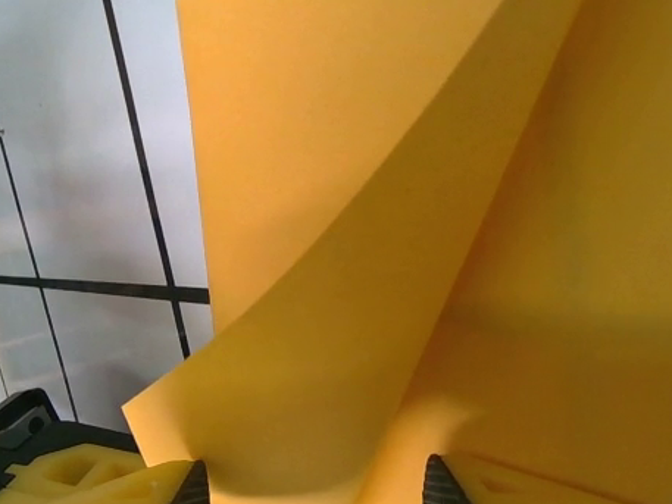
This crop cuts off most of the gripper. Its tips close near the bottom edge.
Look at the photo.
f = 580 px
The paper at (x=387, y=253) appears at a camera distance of 8cm.
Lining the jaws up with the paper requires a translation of 1cm to the right and 4cm up.
